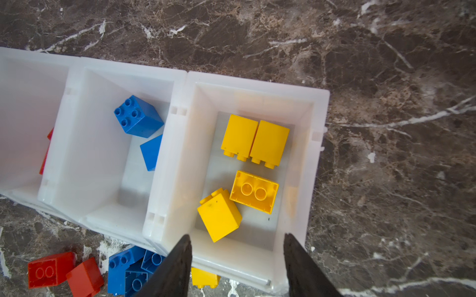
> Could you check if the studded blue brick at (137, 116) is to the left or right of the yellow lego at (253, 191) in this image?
left
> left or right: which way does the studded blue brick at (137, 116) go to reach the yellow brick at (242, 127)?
right
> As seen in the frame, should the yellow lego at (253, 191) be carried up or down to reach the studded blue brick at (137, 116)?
up
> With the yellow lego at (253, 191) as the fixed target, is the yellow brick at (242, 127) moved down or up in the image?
down
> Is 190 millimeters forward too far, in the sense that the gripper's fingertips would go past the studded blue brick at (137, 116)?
yes
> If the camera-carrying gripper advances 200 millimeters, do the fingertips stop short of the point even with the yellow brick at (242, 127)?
no
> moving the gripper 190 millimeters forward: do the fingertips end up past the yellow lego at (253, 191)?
yes
